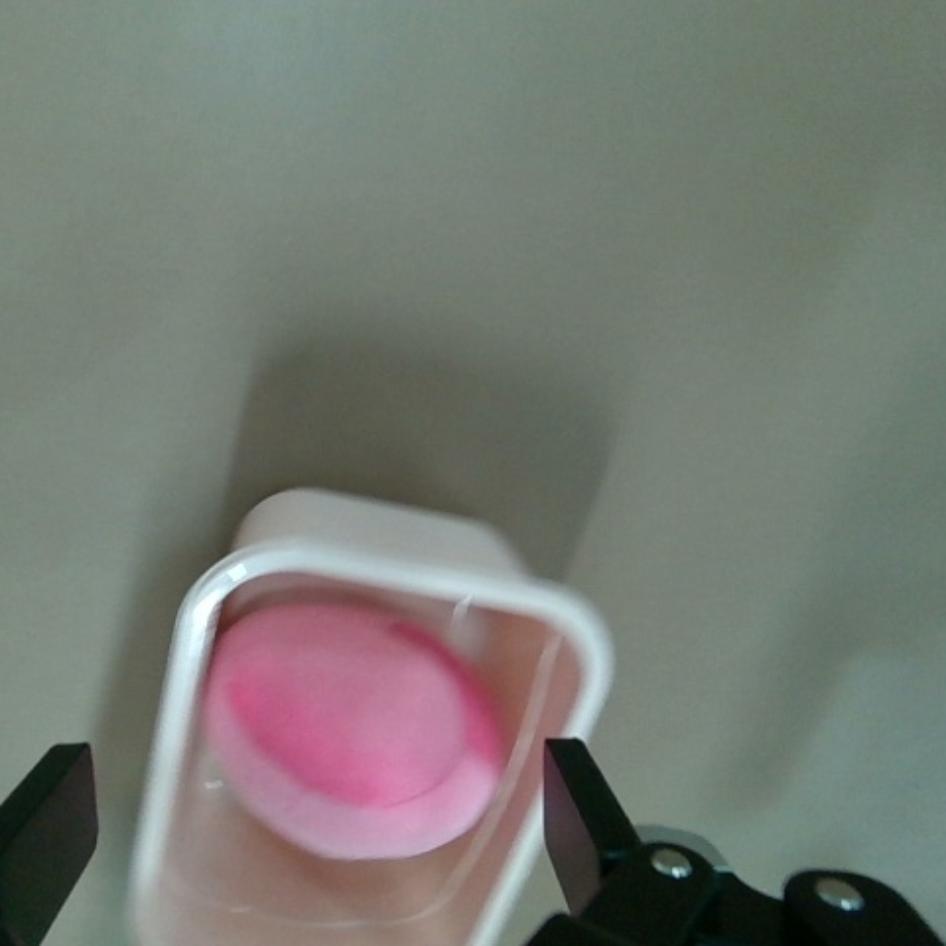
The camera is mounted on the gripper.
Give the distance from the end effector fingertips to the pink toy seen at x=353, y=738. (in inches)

10.6

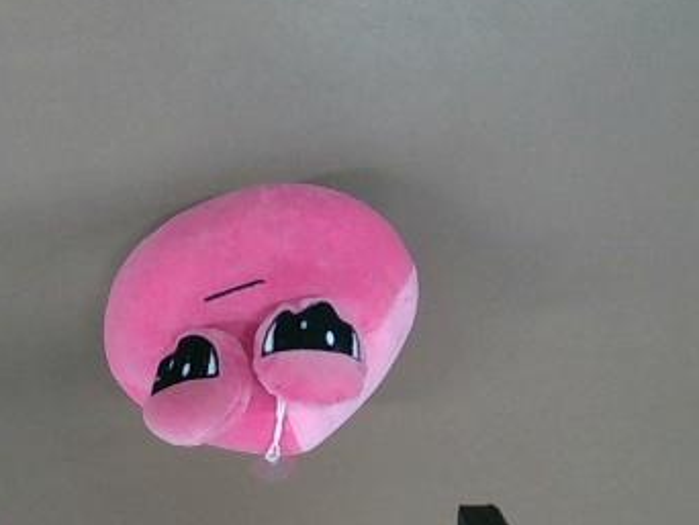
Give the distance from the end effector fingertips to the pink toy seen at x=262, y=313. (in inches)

9.9

